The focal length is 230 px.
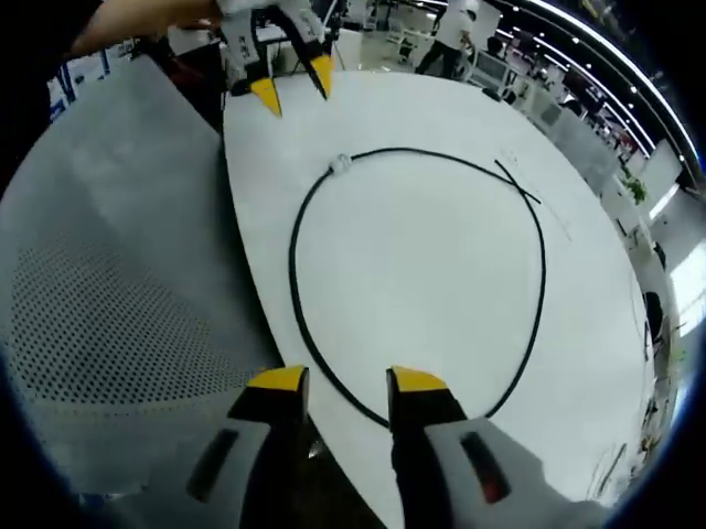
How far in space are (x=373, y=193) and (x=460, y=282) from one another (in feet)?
0.508

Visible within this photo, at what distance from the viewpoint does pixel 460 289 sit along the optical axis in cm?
24.3

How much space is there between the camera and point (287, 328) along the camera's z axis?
204 mm

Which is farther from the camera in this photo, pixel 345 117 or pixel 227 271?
pixel 345 117

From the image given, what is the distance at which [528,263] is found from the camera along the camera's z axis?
0.909 feet

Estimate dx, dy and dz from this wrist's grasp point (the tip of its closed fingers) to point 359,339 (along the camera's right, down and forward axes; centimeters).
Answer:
(0.2, 0.5, 8.2)

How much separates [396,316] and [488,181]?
31.2 cm

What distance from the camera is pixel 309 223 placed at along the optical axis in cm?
25.7

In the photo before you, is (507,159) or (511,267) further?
(507,159)

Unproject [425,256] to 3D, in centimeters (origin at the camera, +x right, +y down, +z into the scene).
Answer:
(8.3, -1.3, 25.7)

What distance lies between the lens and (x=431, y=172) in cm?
32.8

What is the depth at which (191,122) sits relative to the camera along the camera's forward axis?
0.237m

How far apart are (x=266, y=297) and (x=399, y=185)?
0.733 ft

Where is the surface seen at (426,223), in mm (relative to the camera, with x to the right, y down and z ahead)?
(93, -55, 278)

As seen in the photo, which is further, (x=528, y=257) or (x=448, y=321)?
(x=528, y=257)

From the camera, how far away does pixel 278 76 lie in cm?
46.8

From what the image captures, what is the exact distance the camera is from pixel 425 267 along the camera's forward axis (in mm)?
250

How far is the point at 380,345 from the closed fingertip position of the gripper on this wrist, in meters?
0.085

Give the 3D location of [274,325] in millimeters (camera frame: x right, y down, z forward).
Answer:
(-73, 54, 203)

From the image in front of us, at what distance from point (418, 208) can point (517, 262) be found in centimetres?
16.8

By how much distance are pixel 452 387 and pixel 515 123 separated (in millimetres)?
905

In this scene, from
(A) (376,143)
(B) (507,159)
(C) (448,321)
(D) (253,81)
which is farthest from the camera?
(B) (507,159)

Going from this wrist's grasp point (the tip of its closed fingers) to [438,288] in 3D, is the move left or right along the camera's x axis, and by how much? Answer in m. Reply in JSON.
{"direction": "right", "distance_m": 0.090}

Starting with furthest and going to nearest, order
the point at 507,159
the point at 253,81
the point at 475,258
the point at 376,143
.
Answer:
the point at 507,159 → the point at 376,143 → the point at 475,258 → the point at 253,81

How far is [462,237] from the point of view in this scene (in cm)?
27.7

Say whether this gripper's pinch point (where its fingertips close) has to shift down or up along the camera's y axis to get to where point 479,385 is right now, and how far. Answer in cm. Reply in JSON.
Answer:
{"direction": "down", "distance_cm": 6.3}

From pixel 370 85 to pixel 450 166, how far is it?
0.365m
